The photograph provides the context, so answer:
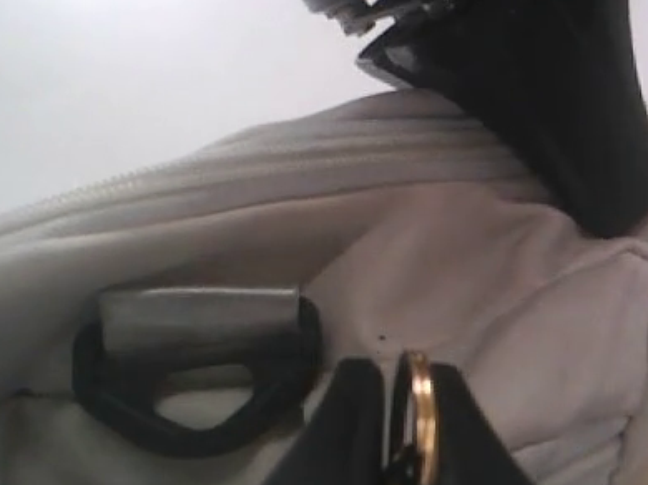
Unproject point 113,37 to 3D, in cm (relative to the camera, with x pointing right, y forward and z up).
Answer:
(-9.8, 39.4, 9.7)

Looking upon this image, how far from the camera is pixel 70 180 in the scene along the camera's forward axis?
13.73 inches

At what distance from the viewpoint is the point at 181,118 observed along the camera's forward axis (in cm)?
37.7

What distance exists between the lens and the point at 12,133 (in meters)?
0.355

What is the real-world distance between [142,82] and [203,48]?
0.037 meters

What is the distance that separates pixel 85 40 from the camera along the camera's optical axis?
0.390m

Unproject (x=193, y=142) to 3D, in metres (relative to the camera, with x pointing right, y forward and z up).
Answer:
(-0.058, 0.372, 0.045)

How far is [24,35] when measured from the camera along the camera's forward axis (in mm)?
384

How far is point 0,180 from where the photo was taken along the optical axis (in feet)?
1.124

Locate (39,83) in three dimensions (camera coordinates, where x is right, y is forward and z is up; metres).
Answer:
(-0.124, 0.372, 0.070)

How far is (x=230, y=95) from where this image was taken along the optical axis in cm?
39.0

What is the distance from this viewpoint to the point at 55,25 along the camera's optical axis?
0.391 m

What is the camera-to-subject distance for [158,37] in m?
0.400
